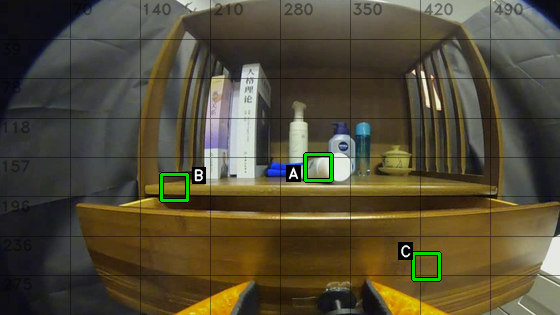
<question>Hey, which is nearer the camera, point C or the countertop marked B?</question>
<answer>point C</answer>
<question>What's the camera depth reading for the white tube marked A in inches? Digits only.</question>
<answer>10.9</answer>
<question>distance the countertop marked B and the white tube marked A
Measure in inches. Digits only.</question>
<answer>7.9</answer>
